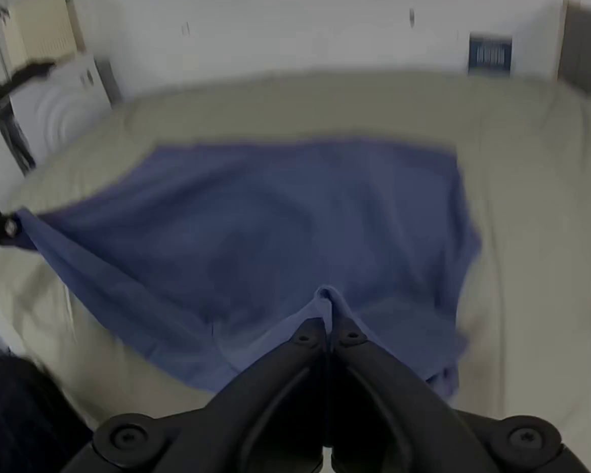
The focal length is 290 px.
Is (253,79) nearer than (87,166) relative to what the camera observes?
No

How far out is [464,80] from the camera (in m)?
0.63

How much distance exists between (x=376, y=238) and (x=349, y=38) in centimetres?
95.9

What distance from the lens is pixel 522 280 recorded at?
239 mm

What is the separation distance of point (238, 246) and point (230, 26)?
110.7cm

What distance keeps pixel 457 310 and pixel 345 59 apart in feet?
3.46

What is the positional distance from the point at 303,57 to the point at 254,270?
1.02 m

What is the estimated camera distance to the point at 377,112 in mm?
550

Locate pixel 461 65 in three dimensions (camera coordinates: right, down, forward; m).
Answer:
(0.625, -0.642, 0.833)

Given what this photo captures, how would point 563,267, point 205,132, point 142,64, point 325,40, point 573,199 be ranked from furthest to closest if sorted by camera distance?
point 142,64 > point 325,40 > point 205,132 > point 573,199 > point 563,267

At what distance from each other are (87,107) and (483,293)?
69.46 inches

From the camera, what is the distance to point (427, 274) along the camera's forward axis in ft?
0.89

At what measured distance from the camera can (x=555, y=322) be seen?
7.77 inches

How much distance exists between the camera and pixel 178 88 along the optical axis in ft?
3.58

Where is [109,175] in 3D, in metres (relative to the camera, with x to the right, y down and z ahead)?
(-0.446, -0.127, 0.585)

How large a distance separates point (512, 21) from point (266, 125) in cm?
99.3

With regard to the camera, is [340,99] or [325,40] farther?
[325,40]

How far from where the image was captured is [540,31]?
1.960 feet

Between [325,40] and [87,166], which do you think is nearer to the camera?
[87,166]

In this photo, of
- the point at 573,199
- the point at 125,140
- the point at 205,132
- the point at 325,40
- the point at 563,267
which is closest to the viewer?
the point at 563,267

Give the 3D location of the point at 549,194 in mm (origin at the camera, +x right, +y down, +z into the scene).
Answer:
(358, -48, 295)

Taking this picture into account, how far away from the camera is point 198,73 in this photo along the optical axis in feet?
3.87

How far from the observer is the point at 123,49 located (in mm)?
1164
